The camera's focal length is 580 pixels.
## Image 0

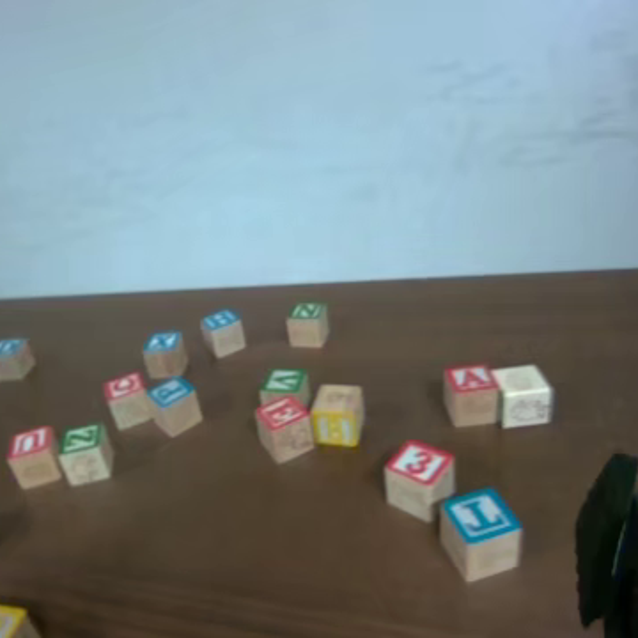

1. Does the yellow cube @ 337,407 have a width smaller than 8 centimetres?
yes
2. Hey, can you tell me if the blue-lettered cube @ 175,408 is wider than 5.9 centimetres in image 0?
no
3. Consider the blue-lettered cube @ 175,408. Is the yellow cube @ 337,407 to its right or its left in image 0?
right
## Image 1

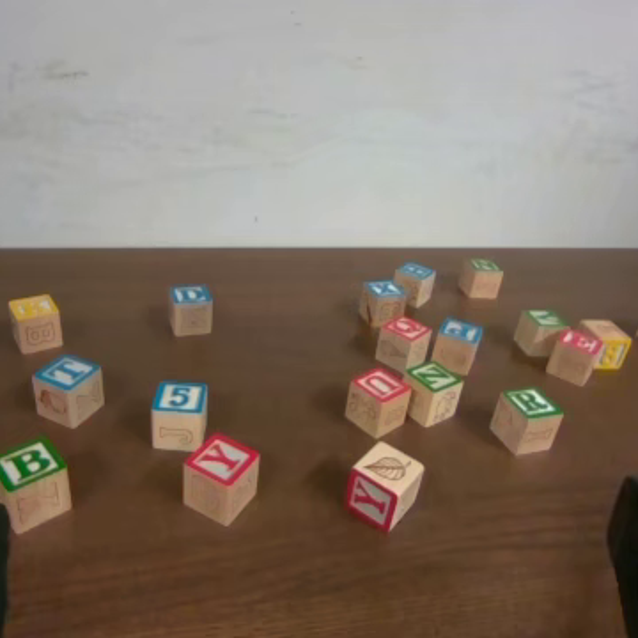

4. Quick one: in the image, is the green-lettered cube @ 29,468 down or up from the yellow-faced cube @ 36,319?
down
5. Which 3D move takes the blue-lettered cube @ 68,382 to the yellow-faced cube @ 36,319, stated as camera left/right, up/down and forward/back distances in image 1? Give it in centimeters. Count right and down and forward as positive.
[-4.9, -3.8, 6.6]
